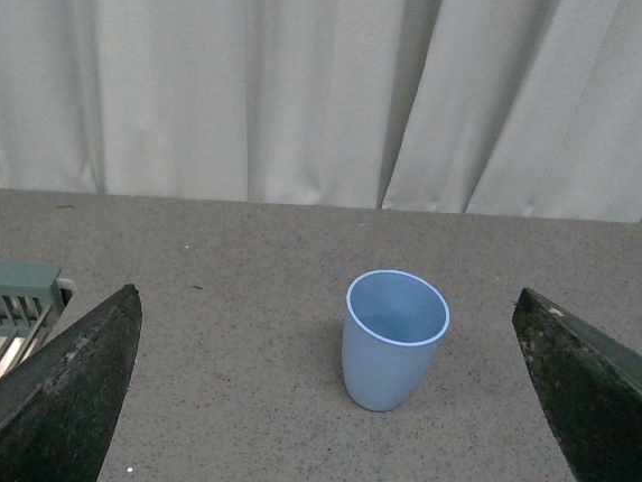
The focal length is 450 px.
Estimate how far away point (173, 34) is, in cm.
52.6
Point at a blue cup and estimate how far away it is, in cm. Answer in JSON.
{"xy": [397, 322], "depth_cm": 39.2}
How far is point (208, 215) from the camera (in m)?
0.614
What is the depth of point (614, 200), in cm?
64.5
